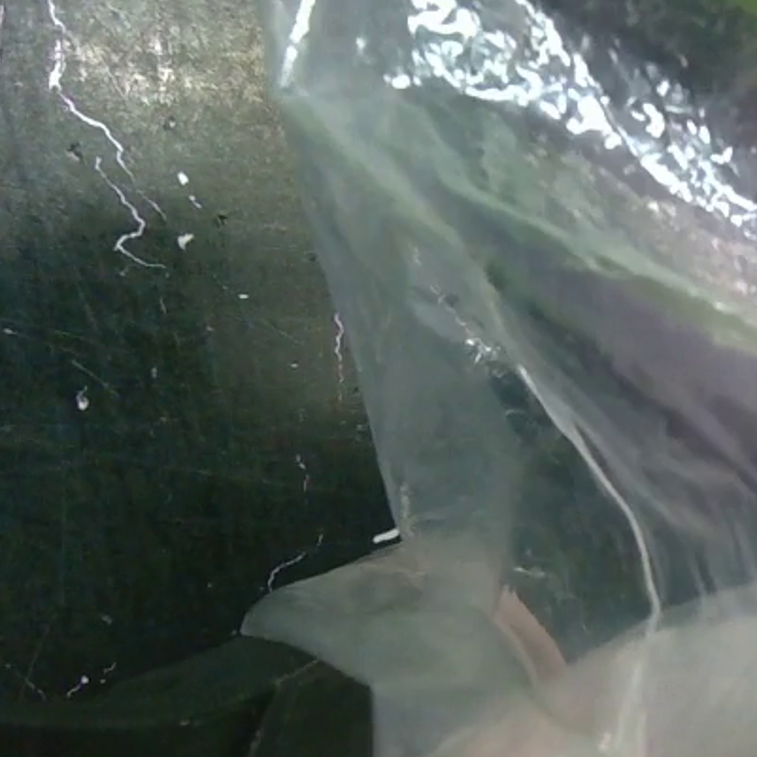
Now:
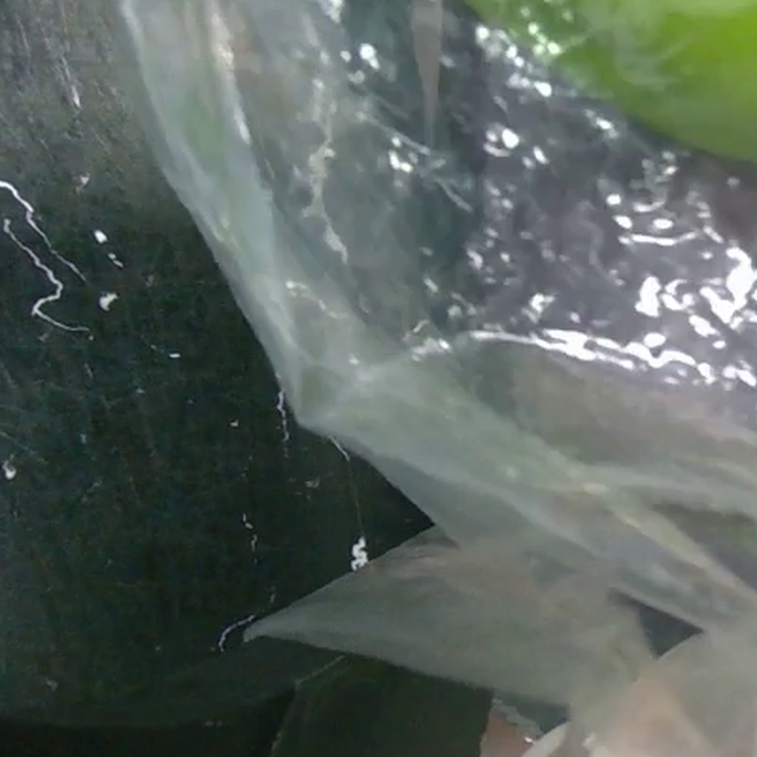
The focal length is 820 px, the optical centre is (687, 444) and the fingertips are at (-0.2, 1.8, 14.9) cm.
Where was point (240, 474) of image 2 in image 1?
[297, 414]
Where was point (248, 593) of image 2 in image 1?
[298, 533]
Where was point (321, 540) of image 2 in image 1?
[368, 487]
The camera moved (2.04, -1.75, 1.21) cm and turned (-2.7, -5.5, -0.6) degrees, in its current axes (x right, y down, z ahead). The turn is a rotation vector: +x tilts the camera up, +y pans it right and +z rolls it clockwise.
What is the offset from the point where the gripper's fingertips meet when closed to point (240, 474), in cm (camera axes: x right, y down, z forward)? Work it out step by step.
In image 1: (297, 414)
Lens distortion: small
With the camera's turn undone = (297, 414) rotated by (2.7, 5.5, 0.6) degrees = (389, 374)
Parallax in x = 389 − 240 = 149 px
Pixels from centre = 389 − 687 = -298 px
Depth = (focal length × move right − pixels from centre × move ahead) / parallax = (820 × 2.04 − (-298) × 1.21) / 149 = (1672.8 − (-360.58)) / 149 = 2033.38 / 149 = 13.6 cm
Right of the camera = (x − centre x) × depth / focal length = (240 − 687) × 13.6 / 820 = -7.4 cm
Down from the camera = (y − centre y) × depth / focal length = (474 − 444) × 13.6 / 820 = 0.5 cm
Offset = (right, down, depth) − fingertips = (-7.4, 0.5, 13.6) − (-0.2, 1.8, 14.9) = (-7.2, -1.3, -1.3) cm
Between the fingers? no
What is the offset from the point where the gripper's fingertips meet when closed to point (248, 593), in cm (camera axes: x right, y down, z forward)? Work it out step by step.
In image 1: (298, 533)
Lens distortion: small
With the camera's turn undone = (298, 533) rotated by (2.7, 5.5, 0.6) degrees = (391, 488)
Parallax in x = 391 − 248 = 143 px
Pixels from centre = 391 − 687 = -296 px
Depth = (focal length × move right − pixels from centre × move ahead) / parallax = (820 × 2.04 − (-296) × 1.21) / 143 = (1672.8 − (-358.16)) / 143 = 2030.96 / 143 = 14.2 cm
Right of the camera = (x − centre x) × depth / focal length = (248 − 687) × 14.2 / 820 = -7.6 cm
Down from the camera = (y − centre y) × depth / focal length = (593 − 444) × 14.2 / 820 = 2.6 cm
Offset = (right, down, depth) − fingertips = (-7.6, 2.6, 14.2) − (-0.2, 1.8, 14.9) = (-7.4, 0.8, -0.7) cm
Between the fingers? no
